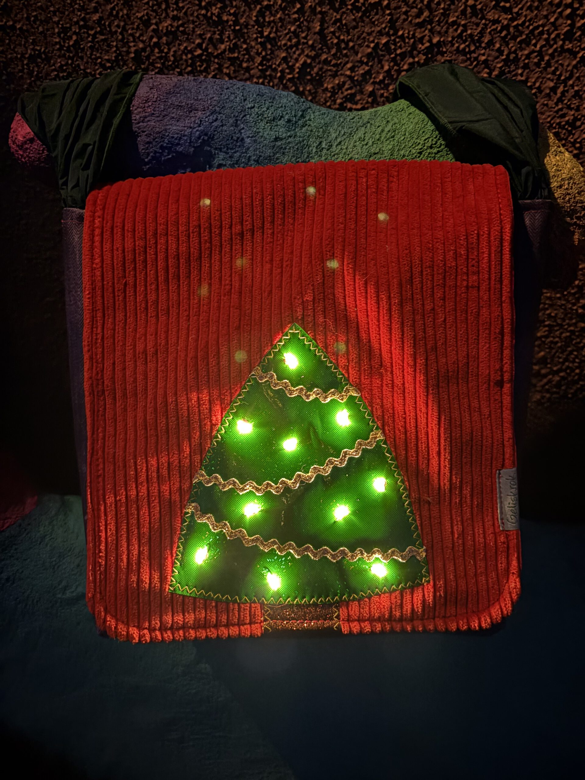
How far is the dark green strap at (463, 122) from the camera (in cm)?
45.0
